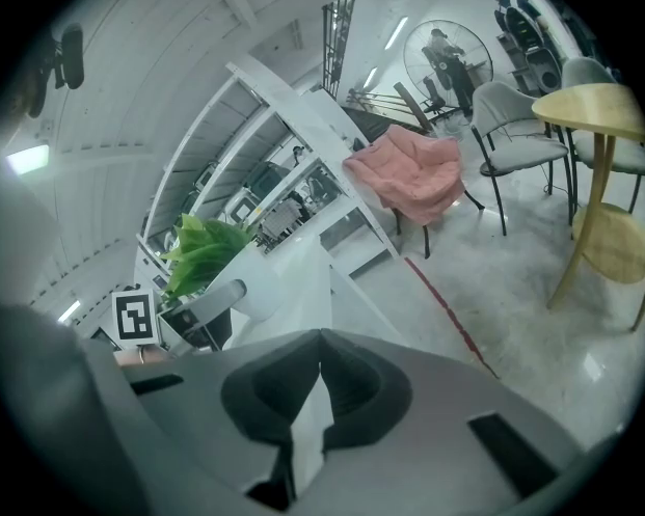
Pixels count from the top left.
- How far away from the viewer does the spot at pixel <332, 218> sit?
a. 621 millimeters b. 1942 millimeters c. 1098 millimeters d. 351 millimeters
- c
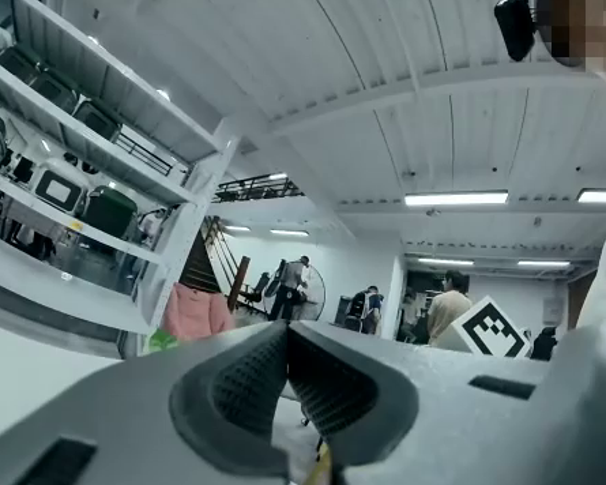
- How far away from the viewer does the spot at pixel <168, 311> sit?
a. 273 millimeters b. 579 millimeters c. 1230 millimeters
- c
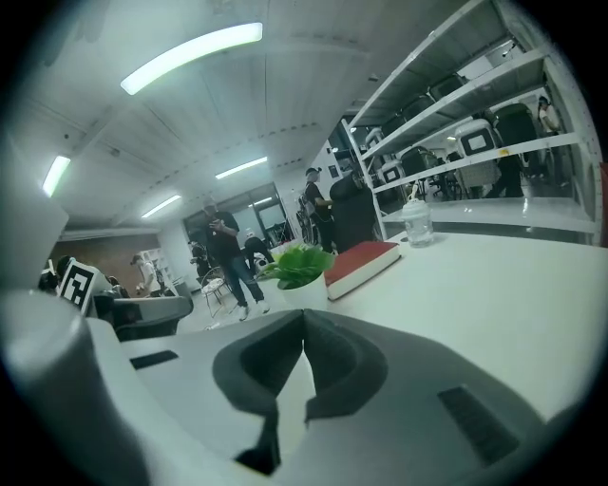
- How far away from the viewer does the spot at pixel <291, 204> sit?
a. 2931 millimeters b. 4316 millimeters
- b
